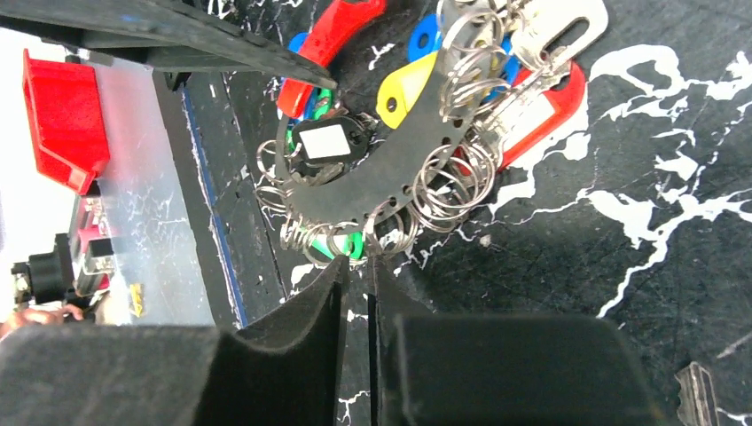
(1) So how far away from us is the red key at (348, 22) in this picture?
(a) 16 centimeters
(b) 10 centimeters
Solution: a
(2) Tell me which way, left or right, the TCP should go for the yellow key at (403, 84).
(a) right
(b) left
Solution: a
(3) Checking alignment with the white label at (325, 139): does the arm go left or right?
(a) right
(b) left
Solution: b
(4) How far from the camera would you say the white label at (325, 139) is?
(a) 19 centimeters
(b) 31 centimeters
(c) 11 centimeters
Solution: a
